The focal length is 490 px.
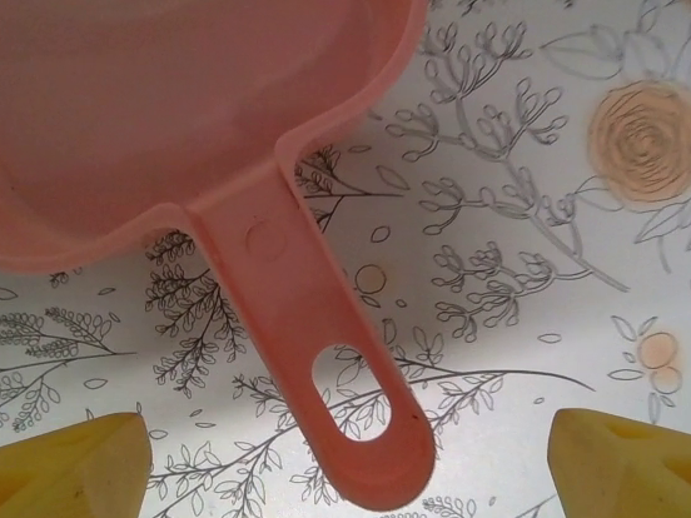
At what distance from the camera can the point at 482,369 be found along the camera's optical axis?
15.0 centimetres

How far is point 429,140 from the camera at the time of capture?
0.148 metres

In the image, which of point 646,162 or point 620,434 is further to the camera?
point 646,162

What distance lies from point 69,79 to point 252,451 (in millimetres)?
122

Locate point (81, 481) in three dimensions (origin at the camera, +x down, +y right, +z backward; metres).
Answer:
(0.035, -0.041, -0.075)

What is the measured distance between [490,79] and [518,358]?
8.6cm

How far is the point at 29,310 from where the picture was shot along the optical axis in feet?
0.461

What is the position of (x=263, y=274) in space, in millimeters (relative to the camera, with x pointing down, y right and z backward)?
(4, -19, -113)

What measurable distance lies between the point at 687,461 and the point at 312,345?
7.0 cm

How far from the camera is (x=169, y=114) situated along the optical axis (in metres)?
0.141

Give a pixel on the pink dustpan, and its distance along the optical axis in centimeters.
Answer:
[149,94], 14.1 centimeters

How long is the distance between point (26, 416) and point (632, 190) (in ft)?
0.643

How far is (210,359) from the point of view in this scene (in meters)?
0.144

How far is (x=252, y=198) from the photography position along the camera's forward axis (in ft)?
0.379

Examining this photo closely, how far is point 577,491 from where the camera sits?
0.083 metres

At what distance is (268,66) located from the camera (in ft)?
0.468

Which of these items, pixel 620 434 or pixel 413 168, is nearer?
pixel 620 434
